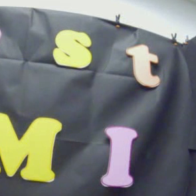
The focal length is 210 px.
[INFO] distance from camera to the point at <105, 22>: 129.0 cm
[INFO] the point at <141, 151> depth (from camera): 103.6 cm
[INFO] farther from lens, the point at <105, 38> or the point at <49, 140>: the point at <105, 38>
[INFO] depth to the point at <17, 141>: 85.3 cm
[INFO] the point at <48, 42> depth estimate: 108.1 cm
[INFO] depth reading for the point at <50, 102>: 96.2 cm
